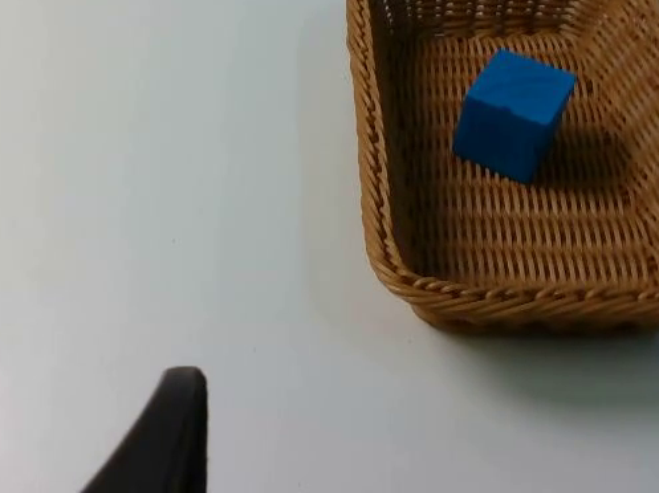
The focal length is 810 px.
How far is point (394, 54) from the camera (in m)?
0.595
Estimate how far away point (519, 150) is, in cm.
49.1
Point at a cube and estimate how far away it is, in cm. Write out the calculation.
Position in the image: (513, 115)
Edges: (487, 168), (533, 59)
Size in pixels = √((533 - 487)² + (168 - 59)²) = 118 px
Physical size ≈ 7.1 cm
Distance = focal length × physical size / size in pixels = 810 × 7.1 / 118 = 48.7 cm
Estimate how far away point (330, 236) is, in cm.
50.4
